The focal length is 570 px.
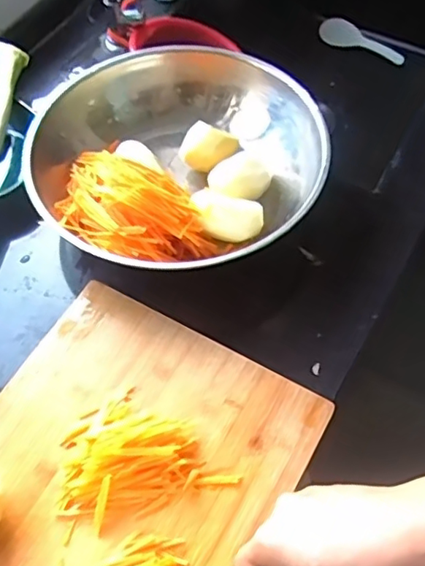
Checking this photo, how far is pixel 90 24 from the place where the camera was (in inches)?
33.67

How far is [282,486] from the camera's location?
18.00 inches

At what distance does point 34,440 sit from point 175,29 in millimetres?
611

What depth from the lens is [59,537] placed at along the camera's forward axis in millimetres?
441

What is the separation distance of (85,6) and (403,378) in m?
1.401

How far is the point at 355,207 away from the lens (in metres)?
0.636

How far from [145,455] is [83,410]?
8.5 centimetres

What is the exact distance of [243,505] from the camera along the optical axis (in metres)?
0.455

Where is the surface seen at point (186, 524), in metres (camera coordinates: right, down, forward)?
(-0.021, 0.197, 0.448)

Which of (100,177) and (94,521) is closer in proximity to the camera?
(94,521)

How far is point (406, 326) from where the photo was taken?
1.721m

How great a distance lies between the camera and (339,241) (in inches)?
24.48

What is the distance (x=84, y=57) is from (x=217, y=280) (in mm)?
439

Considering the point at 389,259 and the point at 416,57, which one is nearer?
the point at 389,259

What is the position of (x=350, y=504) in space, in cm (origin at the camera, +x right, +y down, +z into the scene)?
(8.4, 13.4, 33.4)

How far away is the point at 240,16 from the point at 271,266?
2.458 ft

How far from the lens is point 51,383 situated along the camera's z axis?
51.7 cm

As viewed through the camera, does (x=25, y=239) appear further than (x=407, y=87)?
No

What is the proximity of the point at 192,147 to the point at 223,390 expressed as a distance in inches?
11.35

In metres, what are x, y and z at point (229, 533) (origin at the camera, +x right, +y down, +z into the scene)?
(0.014, 0.204, 0.446)

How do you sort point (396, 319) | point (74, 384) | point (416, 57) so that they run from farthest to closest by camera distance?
point (396, 319), point (416, 57), point (74, 384)

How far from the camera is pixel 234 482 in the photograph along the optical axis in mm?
462

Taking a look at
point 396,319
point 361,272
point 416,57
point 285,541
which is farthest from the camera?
point 396,319
